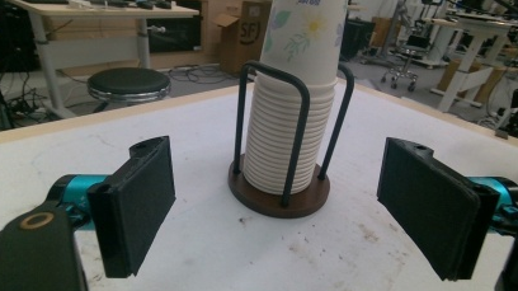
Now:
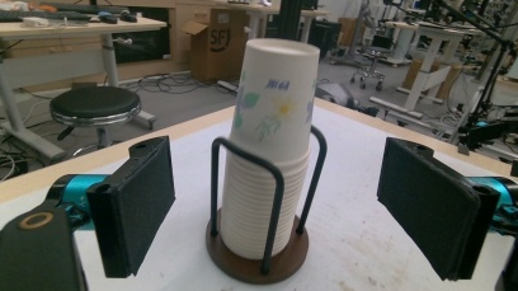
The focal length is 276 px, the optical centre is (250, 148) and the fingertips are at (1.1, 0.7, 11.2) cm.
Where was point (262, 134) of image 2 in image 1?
[290, 52]
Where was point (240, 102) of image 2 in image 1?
[270, 24]
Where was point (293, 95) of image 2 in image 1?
[324, 12]
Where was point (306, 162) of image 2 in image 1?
[333, 92]
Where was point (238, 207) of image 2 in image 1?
[262, 137]
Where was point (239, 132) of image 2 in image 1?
[268, 55]
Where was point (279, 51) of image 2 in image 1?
out of view
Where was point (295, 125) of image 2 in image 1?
[323, 45]
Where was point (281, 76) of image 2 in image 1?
out of view
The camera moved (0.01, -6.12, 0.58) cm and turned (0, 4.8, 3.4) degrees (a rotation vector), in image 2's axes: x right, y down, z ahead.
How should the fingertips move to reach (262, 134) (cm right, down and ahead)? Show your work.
Same point in image 1: (290, 52)
Lens distortion: small
Without the rotation = (290, 52) rotated by (0, -4.8, -3.4) degrees = (261, 51)
Parallax in y = 51 - 134 = -83 px
Pixels from centre = 51 - 148 = -97 px
Depth = (focal length * move down - pixels from centre * move ahead) / parallax = (276 * (-6.12) - (-97) * 0.58) / (-83) = (-1689.12 - (-56.26)) / (-83) = -1632.86 / (-83) = 19.7 cm
Right of the camera = (x - centre x) * depth / focal length = (262 - 250) * 19.7 / 276 = 0.9 cm
Down from the camera = (y - centre y) * depth / focal length = (134 - 148) * 19.7 / 276 = -1.0 cm
Offset = (right, down, depth) - fingertips = (0.9, -1.0, 19.7) - (1.1, 0.7, 11.2) = (-0.2, -1.7, 8.5) cm
Between the fingers? no
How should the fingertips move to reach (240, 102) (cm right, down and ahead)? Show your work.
Same point in image 1: (270, 24)
Lens distortion: small
Without the rotation = (270, 24) rotated by (0, -4.8, -3.4) degrees = (239, 24)
Parallax in y = 24 - 102 = -78 px
Pixels from centre = 24 - 148 = -124 px
Depth = (focal length * move down - pixels from centre * move ahead) / parallax = (276 * (-6.12) - (-124) * 0.58) / (-78) = (-1689.12 - (-71.92)) / (-78) = -1617.2 / (-78) = 20.7 cm
Right of the camera = (x - centre x) * depth / focal length = (240 - 250) * 20.7 / 276 = -0.8 cm
Down from the camera = (y - centre y) * depth / focal length = (102 - 148) * 20.7 / 276 = -3.4 cm
Offset = (right, down, depth) - fingertips = (-0.8, -3.4, 20.7) - (1.1, 0.7, 11.2) = (-1.9, -4.1, 9.5) cm
Between the fingers? no
